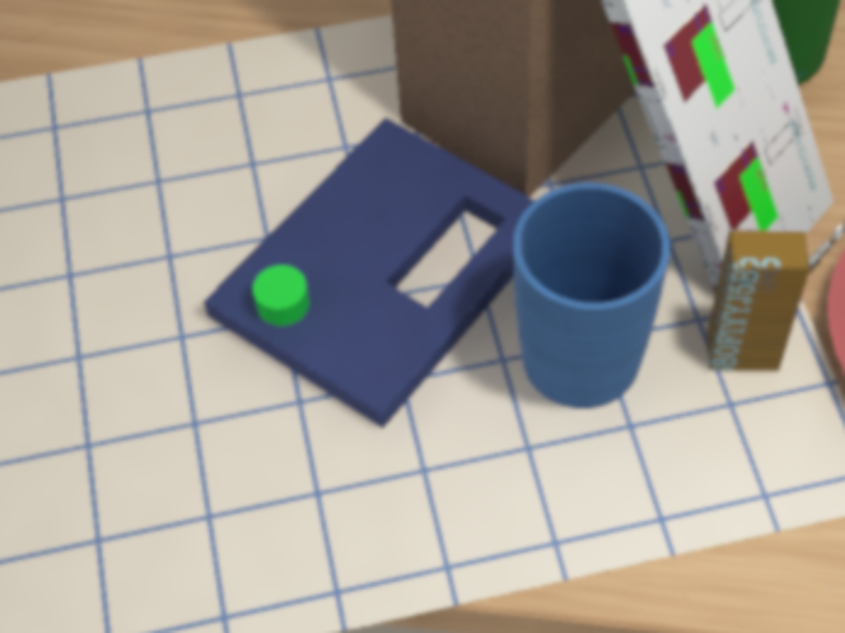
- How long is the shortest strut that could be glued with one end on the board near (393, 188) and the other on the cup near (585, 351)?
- approx. 2.2 centimetres
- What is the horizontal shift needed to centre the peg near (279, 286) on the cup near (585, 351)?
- approx. 13.2 centimetres
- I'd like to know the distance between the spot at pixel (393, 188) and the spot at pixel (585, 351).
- approx. 14.7 centimetres
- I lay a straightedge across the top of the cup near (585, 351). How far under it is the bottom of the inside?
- approx. 8.0 centimetres
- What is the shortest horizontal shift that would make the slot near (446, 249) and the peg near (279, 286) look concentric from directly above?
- approx. 7.7 centimetres
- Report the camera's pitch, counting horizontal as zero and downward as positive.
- approx. 56 degrees
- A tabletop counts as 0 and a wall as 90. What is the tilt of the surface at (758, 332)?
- approx. 90 degrees
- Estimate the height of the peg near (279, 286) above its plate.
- approx. 1.3 centimetres
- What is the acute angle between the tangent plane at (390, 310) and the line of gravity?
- approx. 90 degrees
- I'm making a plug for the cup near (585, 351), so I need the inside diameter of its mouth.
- approx. 5.6 centimetres
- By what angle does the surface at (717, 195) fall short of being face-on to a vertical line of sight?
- approx. 62 degrees
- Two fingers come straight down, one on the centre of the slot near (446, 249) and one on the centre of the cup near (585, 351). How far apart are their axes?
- approx. 7.8 centimetres
